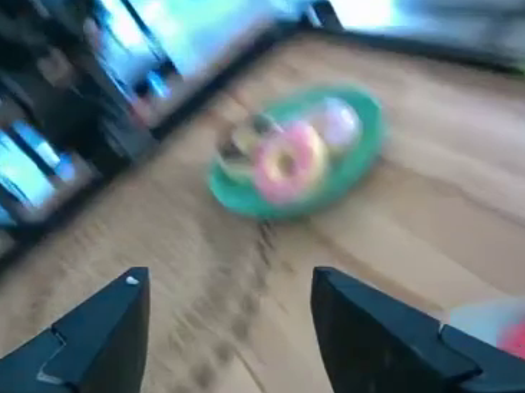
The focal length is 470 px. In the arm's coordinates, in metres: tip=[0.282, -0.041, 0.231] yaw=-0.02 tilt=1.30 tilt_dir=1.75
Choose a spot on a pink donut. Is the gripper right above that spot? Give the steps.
Pink donut: at (291, 159)
Going straight down, the gripper lands: below the picture
Offset right in the picture ≈ -0.033 m
Offset up in the picture ≈ 0.328 m
Picture right, in the arm's axes = (cos(yaw), sin(yaw)) = (cos(-0.02), sin(-0.02)) = (1.000, -0.020)
Picture up, in the arm's axes = (-sin(yaw), cos(yaw)) = (0.020, 1.000)
Move = offset right × picture right + offset up × picture up = -0.033 × (1.000, -0.020) + 0.328 × (0.020, 1.000) = (-0.026, 0.329) m
New position = tip + move = (0.282, -0.041) + (-0.026, 0.329) = (0.256, 0.288) m
Distance to move = √((-0.026)² + 0.329²) = 0.330 m
Lined up (within 0.02 m)? 0.330 ≥ 0.02, so no
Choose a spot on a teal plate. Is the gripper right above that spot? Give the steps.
Teal plate: at (237, 195)
Going straight down, the gripper lands: below the picture
Offset right in the picture ≈ -0.106 m
Offset up in the picture ≈ 0.339 m
Picture right, in the arm's axes = (cos(yaw), sin(yaw)) = (cos(-0.02), sin(-0.02)) = (1.000, -0.020)
Picture up, in the arm's axes = (-sin(yaw), cos(yaw)) = (0.020, 1.000)
Move = offset right × picture right + offset up × picture up = -0.106 × (1.000, -0.020) + 0.339 × (0.020, 1.000) = (-0.099, 0.341) m
New position = tip + move = (0.282, -0.041) + (-0.099, 0.341) = (0.183, 0.300) m
Distance to move = √((-0.099)² + 0.341²) = 0.355 m
Lined up (within 0.02 m)? 0.355 ≥ 0.02, so no
